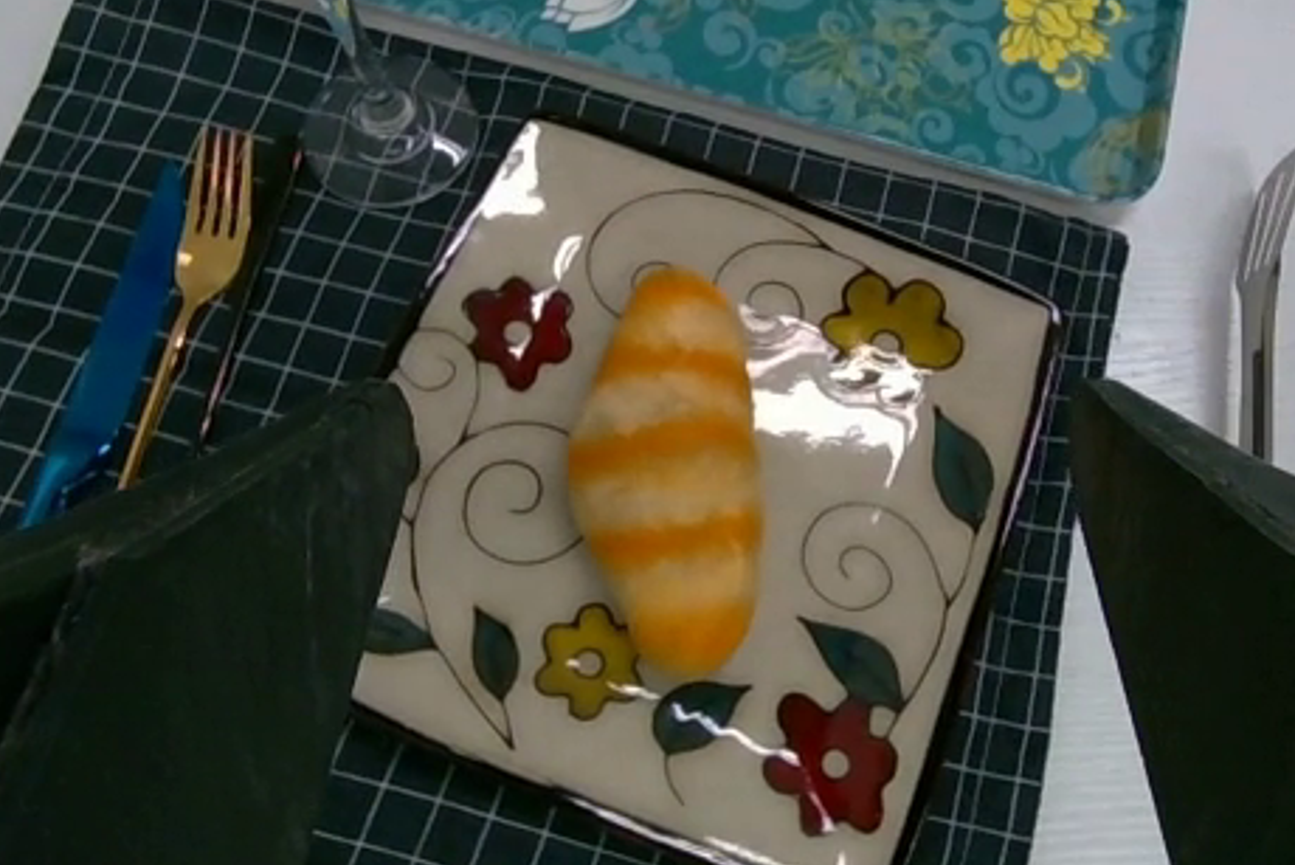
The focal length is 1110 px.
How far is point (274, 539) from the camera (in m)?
0.109
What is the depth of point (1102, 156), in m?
0.437
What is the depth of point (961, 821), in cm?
33.8
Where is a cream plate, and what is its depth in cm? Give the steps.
Position in the image: (899, 362)
Opposite edges: (583, 798), (791, 203)
Apparent size = sqrt((791 - 583)^2 + (798 - 203)^2) = 630 px
Physical size: about 20.4 cm
Depth = focal length * physical size / apparent size = 1110 * 20.4 / 630 = 35.9 cm
